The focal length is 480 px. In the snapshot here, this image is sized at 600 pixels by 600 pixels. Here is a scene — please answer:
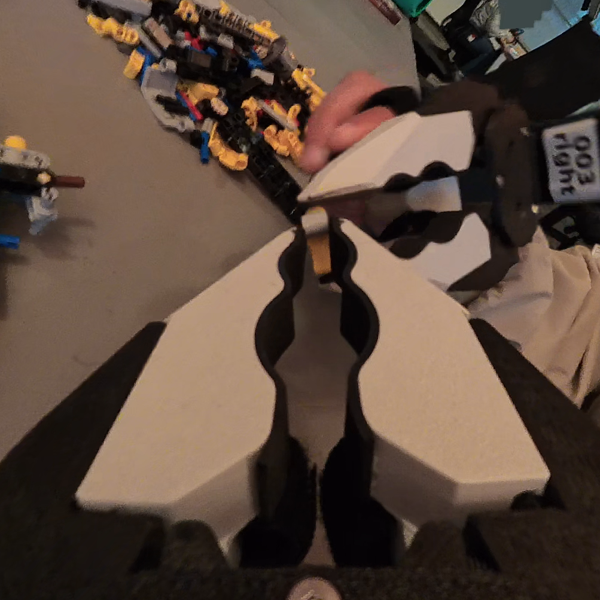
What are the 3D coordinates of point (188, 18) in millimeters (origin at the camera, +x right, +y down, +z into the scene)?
(-77, -199, 333)

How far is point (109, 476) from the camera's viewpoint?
70mm

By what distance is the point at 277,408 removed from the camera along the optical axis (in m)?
0.078

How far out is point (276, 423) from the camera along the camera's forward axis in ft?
0.249

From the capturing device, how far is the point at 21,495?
68 mm

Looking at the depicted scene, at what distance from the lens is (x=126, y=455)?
2.84 inches

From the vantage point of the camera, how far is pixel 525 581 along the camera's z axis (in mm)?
56

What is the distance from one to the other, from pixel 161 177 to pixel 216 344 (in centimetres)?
21.0

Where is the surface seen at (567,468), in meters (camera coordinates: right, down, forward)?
(0.038, 0.024, 0.068)

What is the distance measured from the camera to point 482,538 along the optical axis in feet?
0.200

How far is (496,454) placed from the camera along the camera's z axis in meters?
0.070

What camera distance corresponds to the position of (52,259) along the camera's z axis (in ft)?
0.676

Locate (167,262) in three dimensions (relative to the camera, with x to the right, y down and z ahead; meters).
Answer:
(-0.065, -0.020, 0.245)
